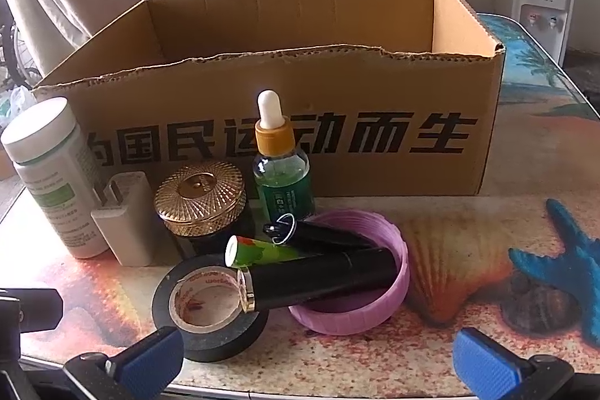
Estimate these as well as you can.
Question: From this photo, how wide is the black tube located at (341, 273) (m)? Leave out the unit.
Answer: 0.021

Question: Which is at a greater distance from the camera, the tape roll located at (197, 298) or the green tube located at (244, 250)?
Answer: tape roll

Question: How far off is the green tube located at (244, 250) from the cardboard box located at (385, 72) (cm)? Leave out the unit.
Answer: 12.5

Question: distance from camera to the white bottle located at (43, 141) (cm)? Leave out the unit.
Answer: 21.7

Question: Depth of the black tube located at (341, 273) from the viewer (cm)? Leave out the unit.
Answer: 21.6

